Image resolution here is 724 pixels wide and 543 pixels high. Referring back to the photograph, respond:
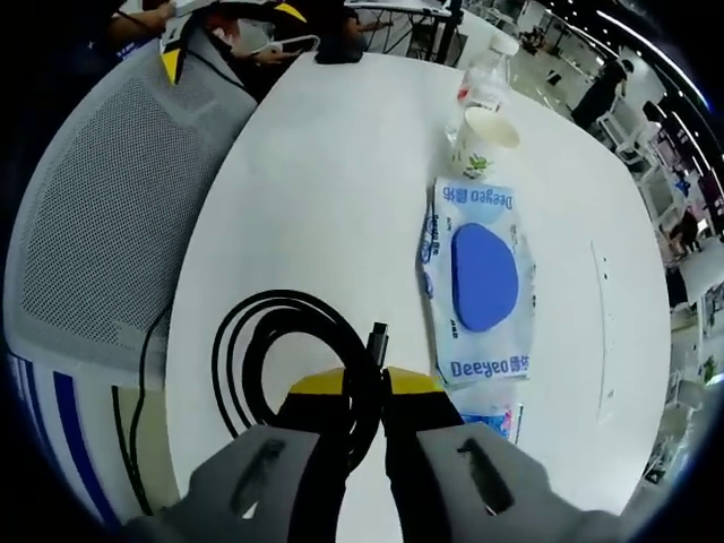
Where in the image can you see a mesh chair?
(102,215)

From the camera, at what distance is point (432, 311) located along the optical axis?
0.203 m

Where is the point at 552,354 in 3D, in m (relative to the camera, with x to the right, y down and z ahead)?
(0.216, 0.102, 0.202)

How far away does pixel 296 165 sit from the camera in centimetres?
25.9

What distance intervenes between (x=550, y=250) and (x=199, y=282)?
0.419 m

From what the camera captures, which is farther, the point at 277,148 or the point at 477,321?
the point at 277,148

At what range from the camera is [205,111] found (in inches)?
8.84

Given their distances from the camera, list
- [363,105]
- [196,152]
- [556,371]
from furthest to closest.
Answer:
[363,105], [196,152], [556,371]

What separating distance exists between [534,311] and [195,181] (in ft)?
1.438

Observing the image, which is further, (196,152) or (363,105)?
(363,105)

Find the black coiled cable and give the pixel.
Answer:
(287,373)

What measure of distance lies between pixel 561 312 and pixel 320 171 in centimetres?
34.0

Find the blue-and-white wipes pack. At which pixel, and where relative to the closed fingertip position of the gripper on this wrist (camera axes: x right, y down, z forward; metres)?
[482, 276], offset (0.101, -0.046, 0.086)

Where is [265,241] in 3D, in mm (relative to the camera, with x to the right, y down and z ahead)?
(-101, -25, 223)

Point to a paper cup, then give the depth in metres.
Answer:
[482, 141], 0.199 metres

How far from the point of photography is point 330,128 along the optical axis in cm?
28.5

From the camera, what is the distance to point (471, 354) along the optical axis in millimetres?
191

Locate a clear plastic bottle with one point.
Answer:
[484,78]

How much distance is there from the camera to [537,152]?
1.051 feet

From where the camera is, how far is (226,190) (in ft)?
0.794

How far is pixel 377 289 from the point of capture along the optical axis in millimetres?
215

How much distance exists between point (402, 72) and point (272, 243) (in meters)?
0.433
